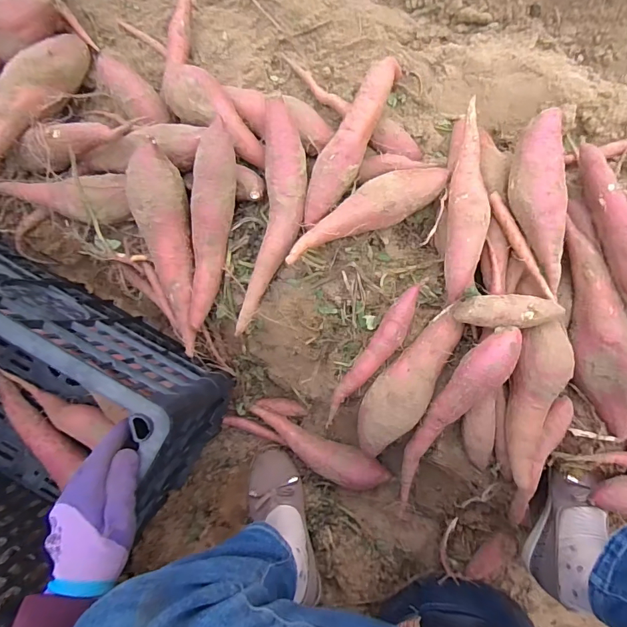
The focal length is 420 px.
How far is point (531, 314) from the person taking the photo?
0.45 metres

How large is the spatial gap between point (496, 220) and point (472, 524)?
1.403 ft

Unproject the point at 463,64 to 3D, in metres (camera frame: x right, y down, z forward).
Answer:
(0.199, -0.329, 0.557)

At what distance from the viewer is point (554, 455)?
0.50 m

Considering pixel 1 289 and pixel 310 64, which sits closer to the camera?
pixel 1 289

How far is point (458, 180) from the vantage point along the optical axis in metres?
0.48

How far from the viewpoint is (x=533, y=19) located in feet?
1.91

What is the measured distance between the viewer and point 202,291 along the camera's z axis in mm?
548

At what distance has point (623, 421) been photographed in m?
0.47

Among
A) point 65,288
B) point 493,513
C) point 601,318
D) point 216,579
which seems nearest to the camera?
point 216,579

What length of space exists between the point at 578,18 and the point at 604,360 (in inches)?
18.48

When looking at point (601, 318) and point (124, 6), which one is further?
point (124, 6)

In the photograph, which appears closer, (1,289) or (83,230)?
(1,289)

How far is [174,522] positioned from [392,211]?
1.817ft

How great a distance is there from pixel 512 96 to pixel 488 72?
0.04 metres

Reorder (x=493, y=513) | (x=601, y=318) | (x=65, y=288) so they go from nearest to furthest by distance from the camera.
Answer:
(x=601, y=318)
(x=493, y=513)
(x=65, y=288)

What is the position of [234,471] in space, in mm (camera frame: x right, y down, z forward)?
(-125, 253, 673)

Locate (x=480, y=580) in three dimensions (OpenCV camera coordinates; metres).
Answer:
(0.248, 0.394, 0.600)

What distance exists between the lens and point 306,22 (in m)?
0.59

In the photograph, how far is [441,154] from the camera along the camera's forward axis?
0.54 meters

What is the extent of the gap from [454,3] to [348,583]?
33.78 inches

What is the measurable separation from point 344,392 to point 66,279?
1.550 feet

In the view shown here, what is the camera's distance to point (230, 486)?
667 mm
